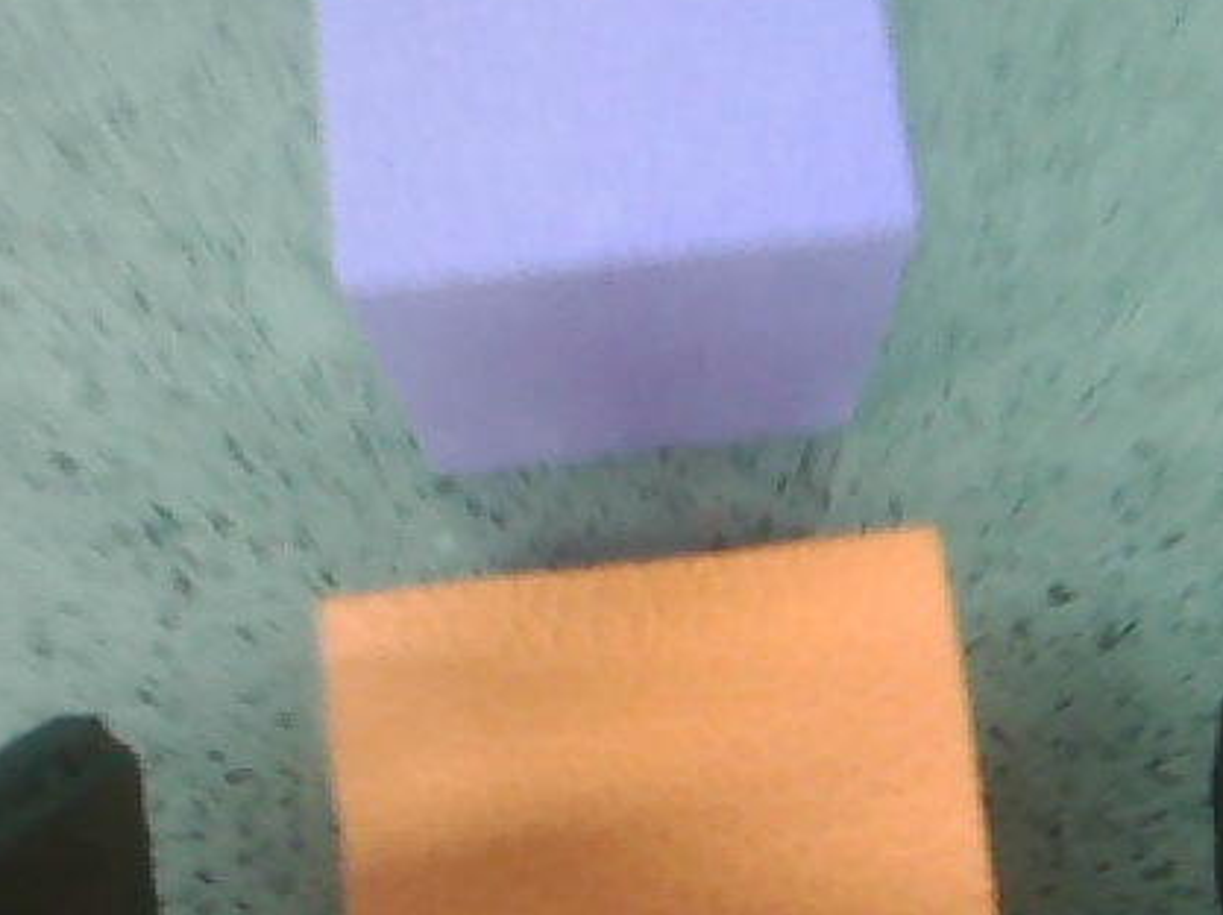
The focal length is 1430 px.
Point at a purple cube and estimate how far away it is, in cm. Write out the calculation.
Location: (626, 183)
Edge pixels: (329, 159), (903, 125)
Apparent span = sqrt((903 - 329)**2 + (159 - 125)**2) = 575 px
Physical span ~ 6.1 cm
Depth = focal length * physical span / apparent span = 1430 * 6.1 / 575 = 15.2 cm
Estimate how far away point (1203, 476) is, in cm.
20.6
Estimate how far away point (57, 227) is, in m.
0.219
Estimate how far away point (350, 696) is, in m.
0.139
